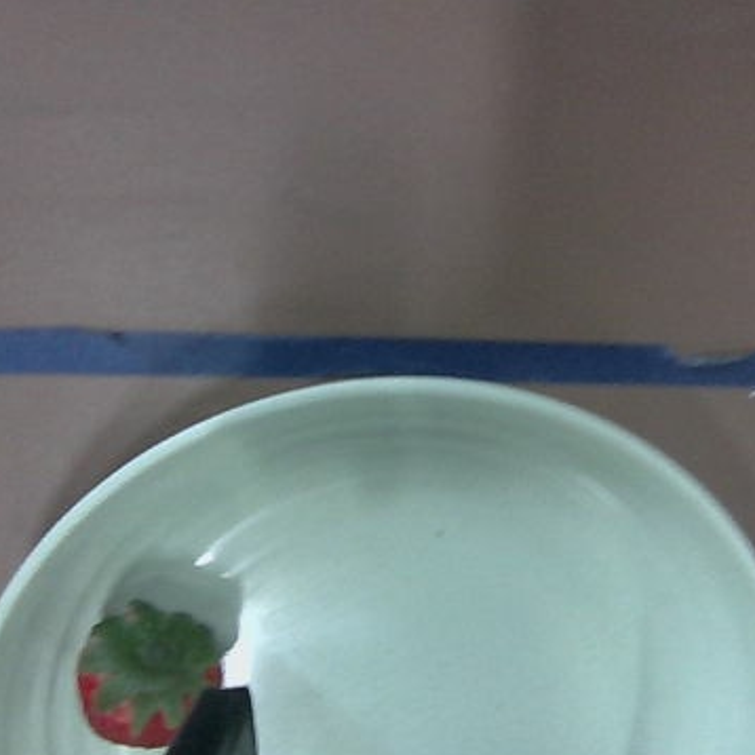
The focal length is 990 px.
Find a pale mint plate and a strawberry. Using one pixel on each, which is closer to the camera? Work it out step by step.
Pale mint plate: at (526, 692), depth ≈ 25.1 cm
Strawberry: at (146, 661), depth ≈ 21.2 cm
Comparison: 21.2 < 25.1
Closer to the camera: strawberry
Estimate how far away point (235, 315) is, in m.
0.215
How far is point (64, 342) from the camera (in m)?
0.213
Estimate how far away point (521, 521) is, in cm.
23.2
